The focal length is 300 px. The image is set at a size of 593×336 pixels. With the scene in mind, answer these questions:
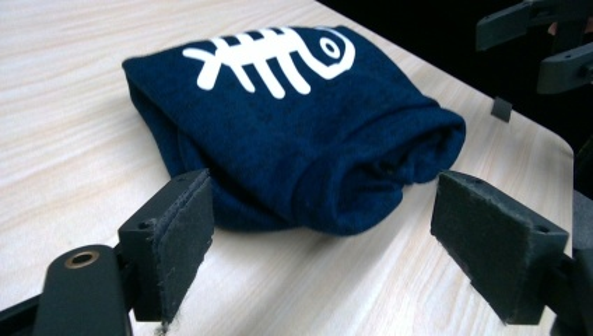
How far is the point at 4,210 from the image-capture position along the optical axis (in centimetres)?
15.0

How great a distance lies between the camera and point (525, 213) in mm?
68

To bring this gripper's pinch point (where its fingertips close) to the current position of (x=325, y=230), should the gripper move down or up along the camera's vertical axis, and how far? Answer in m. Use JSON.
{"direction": "down", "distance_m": 0.022}

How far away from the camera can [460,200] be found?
0.272 ft

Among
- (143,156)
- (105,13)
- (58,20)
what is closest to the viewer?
(143,156)

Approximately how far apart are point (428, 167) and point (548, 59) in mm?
94

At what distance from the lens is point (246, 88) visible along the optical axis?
19.3cm

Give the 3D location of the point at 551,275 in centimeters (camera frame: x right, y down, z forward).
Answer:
(5.3, 2.2, 6.2)

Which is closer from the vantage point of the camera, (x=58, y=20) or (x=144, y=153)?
(x=144, y=153)

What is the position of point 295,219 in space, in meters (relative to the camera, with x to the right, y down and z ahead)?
(0.000, 0.025, 0.148)

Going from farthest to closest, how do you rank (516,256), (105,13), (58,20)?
1. (105,13)
2. (58,20)
3. (516,256)

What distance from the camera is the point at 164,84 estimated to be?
0.167 metres

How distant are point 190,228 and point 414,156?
0.167 metres

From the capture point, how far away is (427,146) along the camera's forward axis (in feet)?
0.709

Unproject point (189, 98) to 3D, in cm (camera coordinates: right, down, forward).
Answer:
(-5.8, -3.8, 16.3)

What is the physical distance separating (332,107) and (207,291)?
0.442 ft

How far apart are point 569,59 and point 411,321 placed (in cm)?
17.6

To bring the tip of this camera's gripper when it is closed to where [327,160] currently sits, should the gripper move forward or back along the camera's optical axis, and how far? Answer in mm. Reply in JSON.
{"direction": "forward", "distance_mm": 42}

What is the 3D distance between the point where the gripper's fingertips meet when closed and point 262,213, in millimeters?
53

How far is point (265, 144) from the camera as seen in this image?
16.4cm

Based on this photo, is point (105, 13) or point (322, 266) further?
point (105, 13)

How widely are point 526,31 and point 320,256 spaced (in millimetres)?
250

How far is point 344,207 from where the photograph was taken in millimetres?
156

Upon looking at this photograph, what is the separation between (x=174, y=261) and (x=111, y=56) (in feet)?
0.788

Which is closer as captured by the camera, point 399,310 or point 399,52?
point 399,310

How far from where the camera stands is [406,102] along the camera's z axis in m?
0.216

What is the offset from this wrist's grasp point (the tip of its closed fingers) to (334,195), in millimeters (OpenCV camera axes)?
(8, 5, 24)
